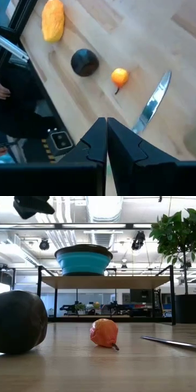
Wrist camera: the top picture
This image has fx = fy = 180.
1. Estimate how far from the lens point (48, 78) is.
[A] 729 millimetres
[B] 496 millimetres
B
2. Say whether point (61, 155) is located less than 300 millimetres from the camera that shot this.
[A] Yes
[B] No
B
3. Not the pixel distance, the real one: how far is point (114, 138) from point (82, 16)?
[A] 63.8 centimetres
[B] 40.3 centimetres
B
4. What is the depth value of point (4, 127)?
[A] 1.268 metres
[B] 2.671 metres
A
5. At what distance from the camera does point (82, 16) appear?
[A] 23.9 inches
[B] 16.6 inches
B
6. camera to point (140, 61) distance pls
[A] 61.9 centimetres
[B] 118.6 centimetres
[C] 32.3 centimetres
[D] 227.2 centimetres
C
